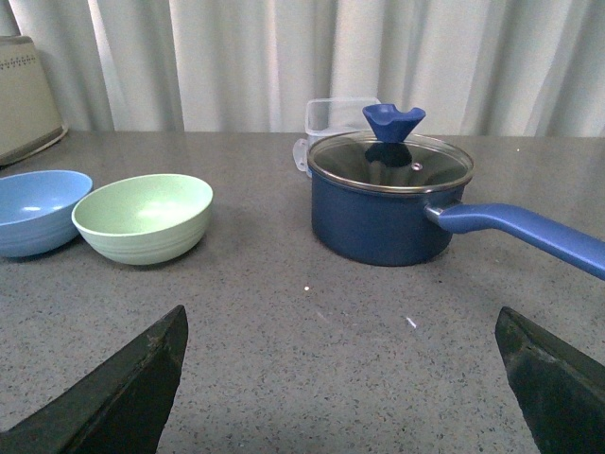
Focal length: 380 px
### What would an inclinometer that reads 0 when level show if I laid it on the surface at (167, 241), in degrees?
78

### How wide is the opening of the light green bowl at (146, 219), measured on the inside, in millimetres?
123

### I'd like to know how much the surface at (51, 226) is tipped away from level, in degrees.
72

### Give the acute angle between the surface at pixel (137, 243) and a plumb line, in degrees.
10

